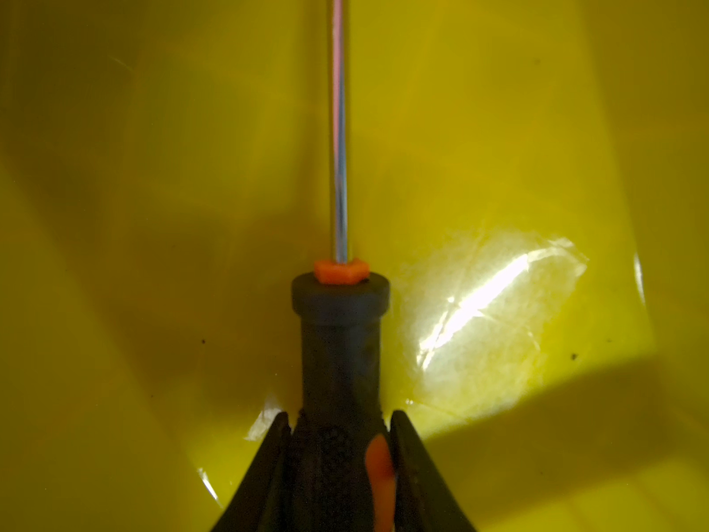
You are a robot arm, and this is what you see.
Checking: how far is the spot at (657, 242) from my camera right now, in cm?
8.0 centimeters.
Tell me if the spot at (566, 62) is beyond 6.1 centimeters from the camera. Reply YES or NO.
YES.
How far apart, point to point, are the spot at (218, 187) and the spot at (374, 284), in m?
0.054 meters.
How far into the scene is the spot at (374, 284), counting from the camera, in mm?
72 millimeters.
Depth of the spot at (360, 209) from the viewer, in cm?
8.9 centimeters.
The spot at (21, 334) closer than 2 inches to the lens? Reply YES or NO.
NO.
